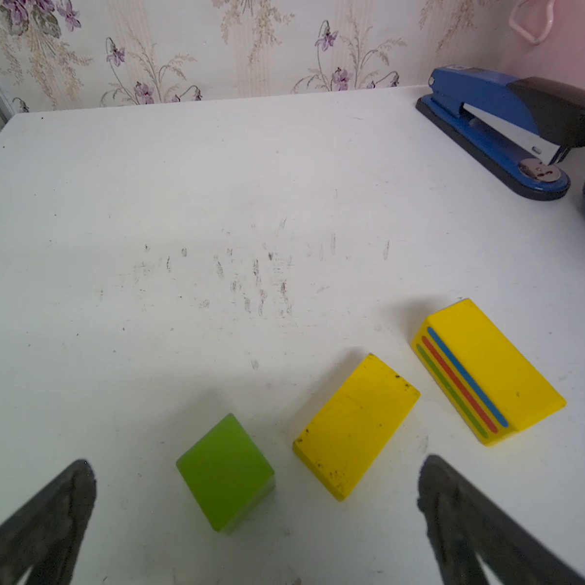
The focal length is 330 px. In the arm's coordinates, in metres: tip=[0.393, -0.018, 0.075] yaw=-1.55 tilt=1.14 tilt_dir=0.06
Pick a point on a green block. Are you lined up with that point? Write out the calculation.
Green block: at (226, 470)
Where the gripper would land if lowered straight down: (271, 503)
Gap right in the image ≈ -0.016 m
Gap up in the image ≈ 0.008 m
Image right, in the arm's axes = (cos(yaw), sin(yaw)) = (cos(-1.55), sin(-1.55)) = (0.021, -1.000)
Image up, in the arm's axes = (-sin(yaw), cos(yaw)) = (1.000, 0.021)
Move = gap right × image right + gap up × image up = -0.016 × (0.021, -1.000) + 0.008 × (1.000, 0.021) = (0.008, 0.016) m
Target = tip + move = (0.393, -0.018) + (0.008, 0.016) = (0.401, -0.002) m
Distance to move = √(0.008² + 0.016²) = 0.018 m
Lined up (within 0.02 m)? 0.018 < 0.02, so yes
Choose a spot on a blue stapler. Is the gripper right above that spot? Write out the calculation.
Blue stapler: at (551, 108)
Where the gripper would land if lowered straight down: (271, 503)
Gap right in the image ≈ 0.200 m
Gap up in the image ≈ 0.208 m
Image right, in the arm's axes = (cos(yaw), sin(yaw)) = (cos(-1.55), sin(-1.55)) = (0.021, -1.000)
Image up, in the arm's axes = (-sin(yaw), cos(yaw)) = (1.000, 0.021)
Move = gap right × image right + gap up × image up = 0.200 × (0.021, -1.000) + 0.208 × (1.000, 0.021) = (0.212, -0.196) m
Target = tip + move = (0.393, -0.018) + (0.212, -0.196) = (0.605, -0.214) m
Distance to move = √(0.212² + (-0.196)²) = 0.289 m
Lined up (within 0.02 m)? 0.289 ≥ 0.02, so no
